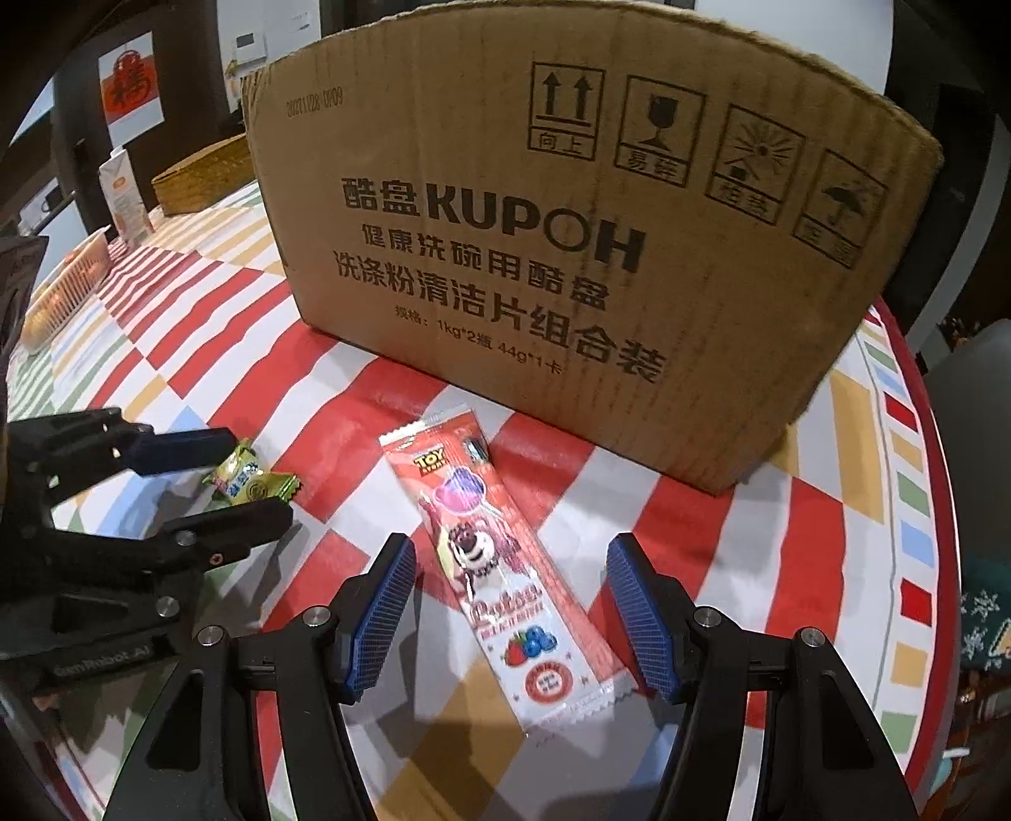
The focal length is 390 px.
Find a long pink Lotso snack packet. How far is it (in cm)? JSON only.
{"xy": [556, 668], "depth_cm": 10.5}
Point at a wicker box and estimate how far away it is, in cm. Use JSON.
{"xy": [229, 169], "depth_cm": 39.7}
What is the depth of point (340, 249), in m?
0.133
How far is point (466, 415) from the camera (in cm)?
16.0
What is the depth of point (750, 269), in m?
0.072
